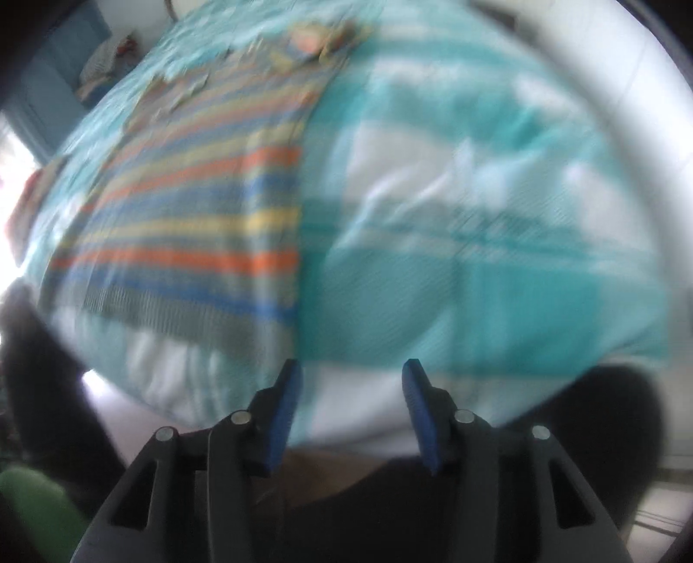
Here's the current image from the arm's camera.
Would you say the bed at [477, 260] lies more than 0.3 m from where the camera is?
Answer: No.
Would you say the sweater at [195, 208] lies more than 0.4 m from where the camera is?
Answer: No.
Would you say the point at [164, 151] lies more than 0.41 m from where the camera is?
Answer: No.
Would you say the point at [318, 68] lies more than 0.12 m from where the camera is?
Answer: Yes.
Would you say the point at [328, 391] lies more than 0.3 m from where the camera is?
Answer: No.
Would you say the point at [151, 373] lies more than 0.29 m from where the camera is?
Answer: No.
